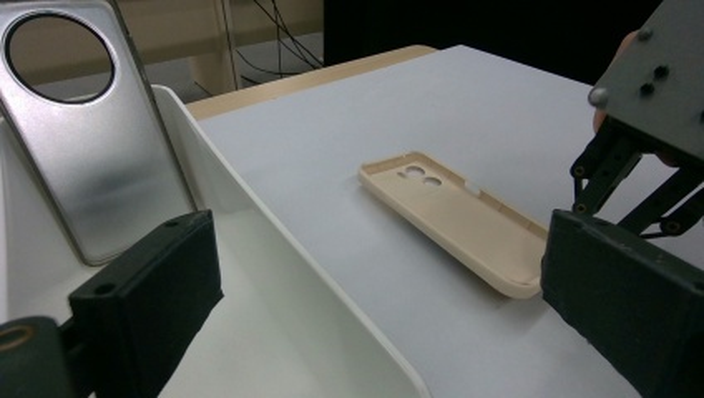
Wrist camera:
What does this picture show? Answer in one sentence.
Dark gripper jaws are held over a white table with a beige phone case lying on it, beside a white bin that holds a clear or silvery phone case with a large round camera hole.
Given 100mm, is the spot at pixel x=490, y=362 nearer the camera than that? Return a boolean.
false
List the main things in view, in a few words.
Two phone cases, white bin, table, gripper jaws, cables
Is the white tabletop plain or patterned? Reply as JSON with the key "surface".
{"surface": "plain"}
